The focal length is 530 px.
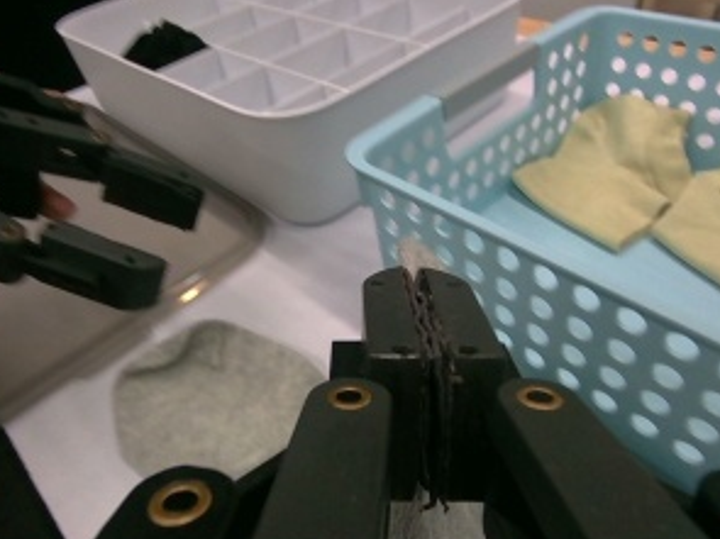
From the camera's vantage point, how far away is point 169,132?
371 mm

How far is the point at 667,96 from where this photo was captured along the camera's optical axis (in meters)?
0.306

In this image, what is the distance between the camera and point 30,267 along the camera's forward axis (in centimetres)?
17.1

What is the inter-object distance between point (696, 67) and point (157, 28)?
0.372 metres

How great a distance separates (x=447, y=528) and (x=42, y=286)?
0.870ft

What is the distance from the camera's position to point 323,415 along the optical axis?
6.5 centimetres

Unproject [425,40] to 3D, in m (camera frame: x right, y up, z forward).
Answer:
(0.049, 0.170, 0.393)

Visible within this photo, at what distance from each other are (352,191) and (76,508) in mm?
212

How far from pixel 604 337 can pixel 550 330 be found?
0.022 metres

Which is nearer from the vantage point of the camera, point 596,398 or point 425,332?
point 425,332

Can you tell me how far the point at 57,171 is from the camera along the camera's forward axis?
214 millimetres

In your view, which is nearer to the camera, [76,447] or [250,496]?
[250,496]

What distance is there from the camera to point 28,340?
281mm

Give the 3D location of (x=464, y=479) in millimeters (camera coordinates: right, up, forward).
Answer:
(16, -32, 79)

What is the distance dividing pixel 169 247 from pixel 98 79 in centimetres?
18.1

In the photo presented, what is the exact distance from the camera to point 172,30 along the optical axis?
41.6cm

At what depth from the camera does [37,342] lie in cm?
27.8

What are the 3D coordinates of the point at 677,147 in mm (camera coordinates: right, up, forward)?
(177, 68, 293)

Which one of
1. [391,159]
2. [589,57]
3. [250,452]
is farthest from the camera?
[589,57]

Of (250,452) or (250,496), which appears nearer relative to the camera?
(250,496)

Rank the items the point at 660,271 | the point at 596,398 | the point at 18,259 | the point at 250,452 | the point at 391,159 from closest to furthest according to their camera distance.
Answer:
the point at 18,259, the point at 596,398, the point at 250,452, the point at 391,159, the point at 660,271

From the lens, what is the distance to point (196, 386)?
24.8cm

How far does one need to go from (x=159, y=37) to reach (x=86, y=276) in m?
0.300
